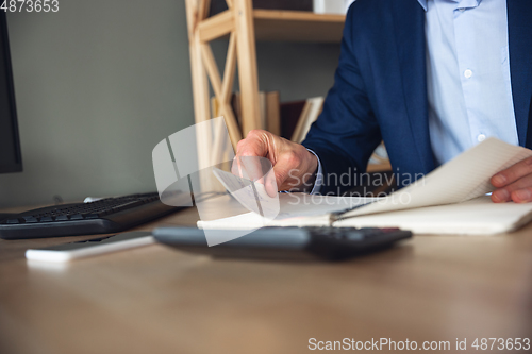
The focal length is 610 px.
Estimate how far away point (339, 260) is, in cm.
40.2
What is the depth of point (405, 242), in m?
0.434
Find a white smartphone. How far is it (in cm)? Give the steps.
Location: (90, 247)
Edge pixels: (26, 257), (152, 237)
Size in the image = sqrt((152 - 26)^2 + (257 - 237)^2) = 128 px
Physical size: about 9.5 cm
Distance = focal length * physical size / size in the image = 610 * 9.5 / 128 = 45.3 cm
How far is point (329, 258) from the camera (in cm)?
39.9
